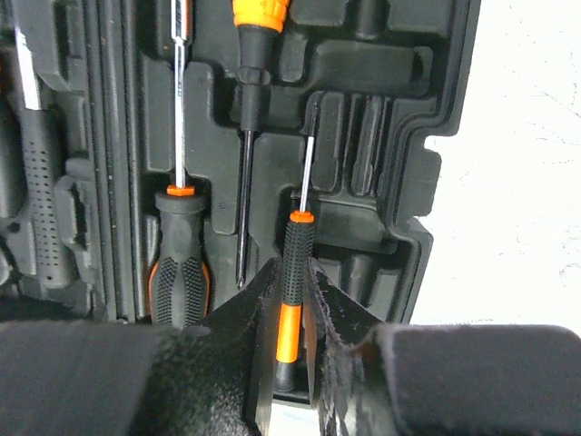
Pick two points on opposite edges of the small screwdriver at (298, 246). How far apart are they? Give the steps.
Physical span ~ 14.6 cm
Edge pixels: (280, 391), (316, 103)
Apparent span = sqrt((316 - 280)**2 + (391 - 103)**2) = 290 px
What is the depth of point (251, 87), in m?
0.153
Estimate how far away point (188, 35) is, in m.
0.156
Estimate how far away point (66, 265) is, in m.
0.212
